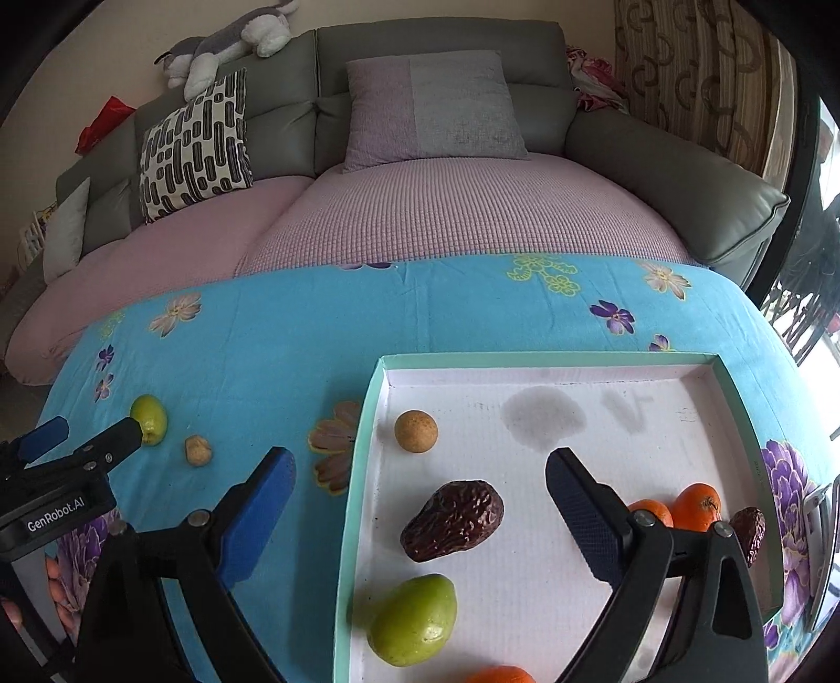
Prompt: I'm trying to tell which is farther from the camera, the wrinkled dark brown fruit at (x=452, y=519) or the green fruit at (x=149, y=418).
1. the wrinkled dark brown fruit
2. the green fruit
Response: 2.

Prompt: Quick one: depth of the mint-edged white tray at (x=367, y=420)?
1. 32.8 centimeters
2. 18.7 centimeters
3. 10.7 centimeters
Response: 2.

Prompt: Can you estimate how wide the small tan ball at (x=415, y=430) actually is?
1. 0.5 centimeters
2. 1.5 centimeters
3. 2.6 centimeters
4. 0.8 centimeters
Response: 3.

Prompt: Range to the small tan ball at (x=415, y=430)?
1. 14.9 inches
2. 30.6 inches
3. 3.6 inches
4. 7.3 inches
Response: 4.

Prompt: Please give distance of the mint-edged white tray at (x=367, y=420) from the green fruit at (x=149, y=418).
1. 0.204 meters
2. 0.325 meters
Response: 1.

